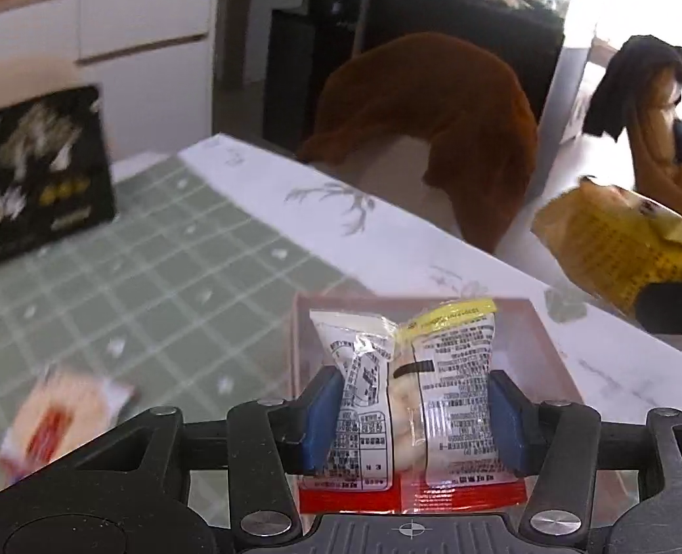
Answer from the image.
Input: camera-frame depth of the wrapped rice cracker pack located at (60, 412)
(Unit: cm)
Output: 31.2
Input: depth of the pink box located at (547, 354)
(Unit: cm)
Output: 35.9
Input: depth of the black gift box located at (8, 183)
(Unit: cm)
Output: 42.1
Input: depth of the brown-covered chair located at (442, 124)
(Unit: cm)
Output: 98.5
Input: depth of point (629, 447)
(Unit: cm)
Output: 8.1
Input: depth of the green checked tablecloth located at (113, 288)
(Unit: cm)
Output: 44.3
